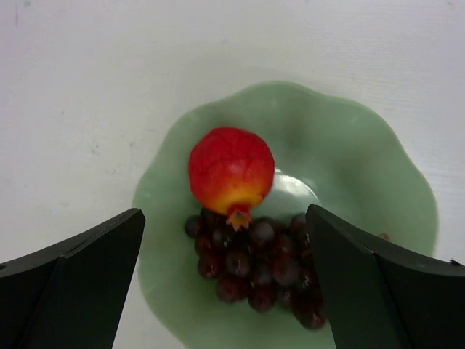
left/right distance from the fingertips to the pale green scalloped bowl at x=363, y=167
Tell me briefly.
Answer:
Just about 0.113 meters to the right.
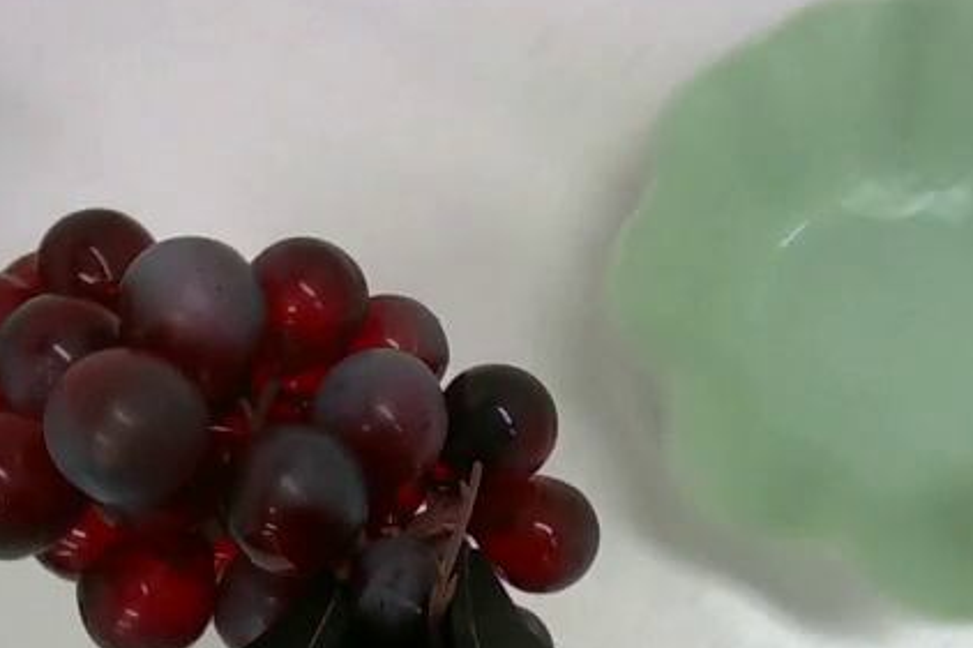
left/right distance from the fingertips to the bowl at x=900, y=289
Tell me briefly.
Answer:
Just about 0.186 meters to the right.
